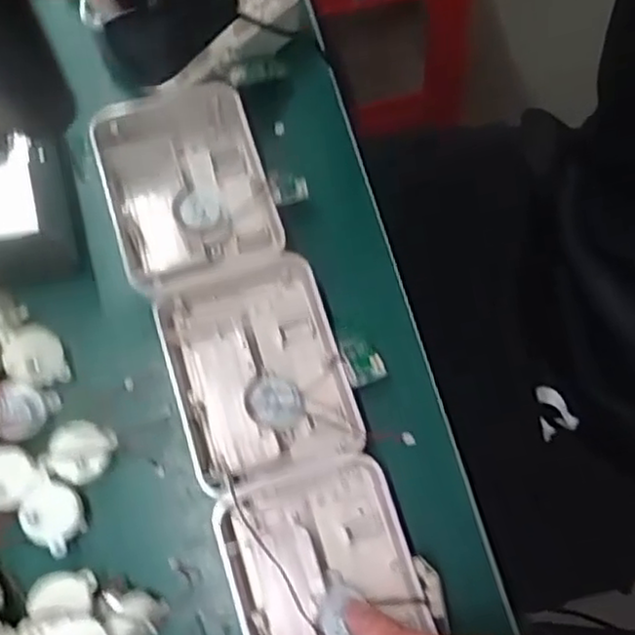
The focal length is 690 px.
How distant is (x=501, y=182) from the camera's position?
519 mm

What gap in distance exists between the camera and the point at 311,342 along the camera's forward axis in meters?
0.45

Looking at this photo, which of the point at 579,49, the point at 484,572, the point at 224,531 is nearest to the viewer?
the point at 224,531

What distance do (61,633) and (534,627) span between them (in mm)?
258

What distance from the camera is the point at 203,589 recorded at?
41.3 centimetres

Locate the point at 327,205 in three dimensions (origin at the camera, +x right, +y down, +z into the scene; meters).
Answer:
(0.008, -0.085, 0.523)

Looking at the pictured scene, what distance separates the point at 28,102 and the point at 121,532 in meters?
0.25

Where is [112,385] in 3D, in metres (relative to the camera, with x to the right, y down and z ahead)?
(-0.128, 0.043, 0.438)

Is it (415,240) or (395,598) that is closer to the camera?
(395,598)

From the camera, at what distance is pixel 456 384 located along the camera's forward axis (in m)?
0.53

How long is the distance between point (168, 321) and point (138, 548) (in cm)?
13.8

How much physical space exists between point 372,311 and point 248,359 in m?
0.12

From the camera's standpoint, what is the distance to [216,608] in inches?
16.05

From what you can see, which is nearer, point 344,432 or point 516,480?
point 344,432

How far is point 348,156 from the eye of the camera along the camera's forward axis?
51.9 cm

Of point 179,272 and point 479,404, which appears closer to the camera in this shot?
point 179,272

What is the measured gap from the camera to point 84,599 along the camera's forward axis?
38.6 cm

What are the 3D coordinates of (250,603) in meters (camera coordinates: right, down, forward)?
(-0.037, 0.157, 0.381)

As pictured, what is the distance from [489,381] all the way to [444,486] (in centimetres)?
9.5

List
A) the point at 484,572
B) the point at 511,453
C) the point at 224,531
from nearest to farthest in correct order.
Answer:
the point at 224,531
the point at 484,572
the point at 511,453

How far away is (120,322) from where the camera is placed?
1.470 feet

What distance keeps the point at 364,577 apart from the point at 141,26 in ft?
1.03

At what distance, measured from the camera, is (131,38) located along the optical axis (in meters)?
0.30
